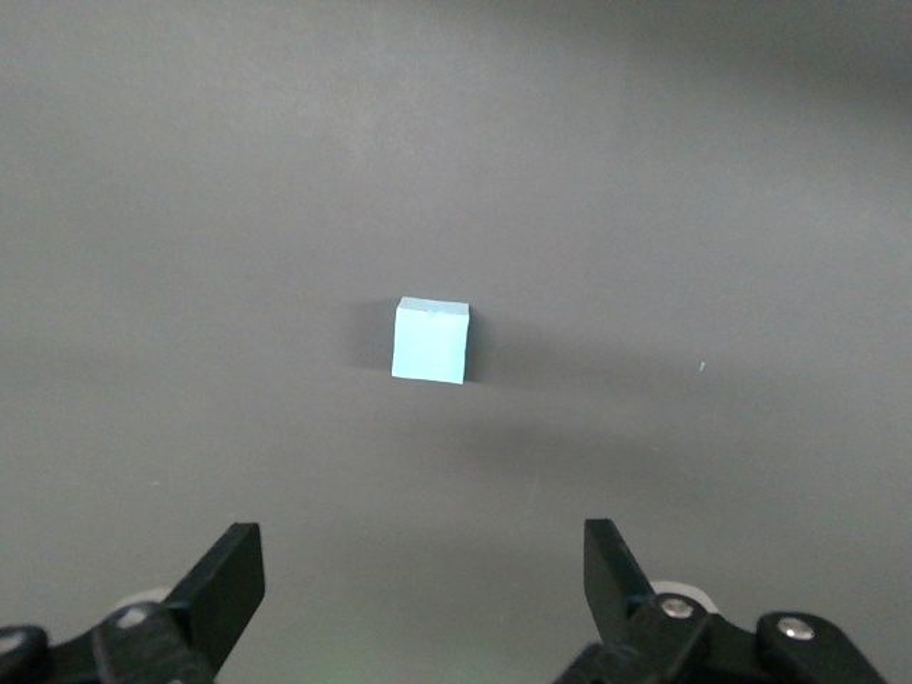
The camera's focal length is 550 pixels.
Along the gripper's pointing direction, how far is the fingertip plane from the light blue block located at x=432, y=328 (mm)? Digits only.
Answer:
287
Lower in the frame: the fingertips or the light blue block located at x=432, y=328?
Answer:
the fingertips
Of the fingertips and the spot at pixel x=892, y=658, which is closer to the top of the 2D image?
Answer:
the fingertips
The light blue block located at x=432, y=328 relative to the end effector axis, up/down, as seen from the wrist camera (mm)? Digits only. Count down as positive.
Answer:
-53
